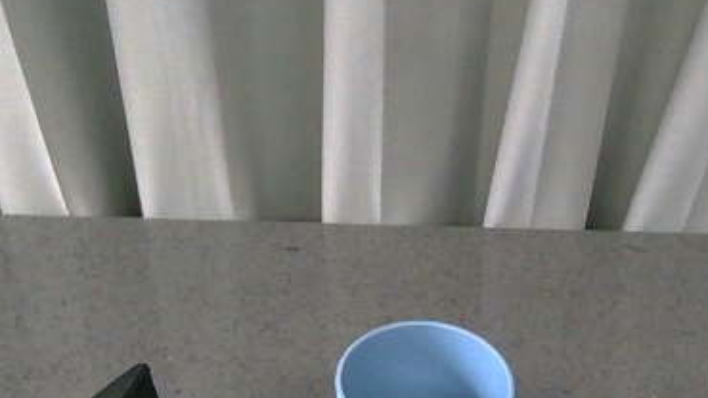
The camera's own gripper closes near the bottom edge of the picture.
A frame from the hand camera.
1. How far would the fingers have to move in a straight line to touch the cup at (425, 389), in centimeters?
It's 28.8 cm.
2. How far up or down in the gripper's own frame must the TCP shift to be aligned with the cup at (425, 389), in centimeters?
Shift 19.1 cm down.
